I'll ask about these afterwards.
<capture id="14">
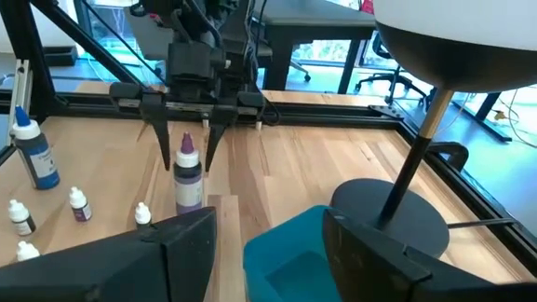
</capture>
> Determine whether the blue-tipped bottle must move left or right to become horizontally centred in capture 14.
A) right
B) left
A) right
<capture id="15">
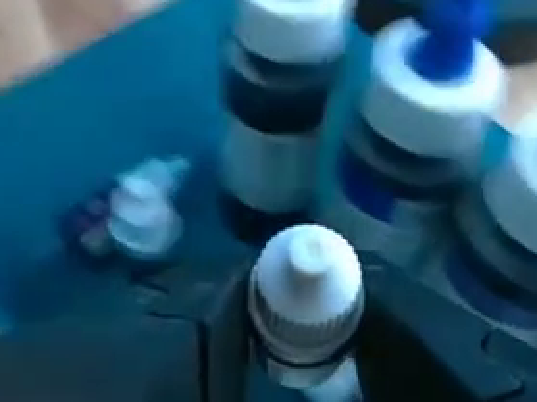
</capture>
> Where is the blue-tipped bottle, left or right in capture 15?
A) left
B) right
B) right
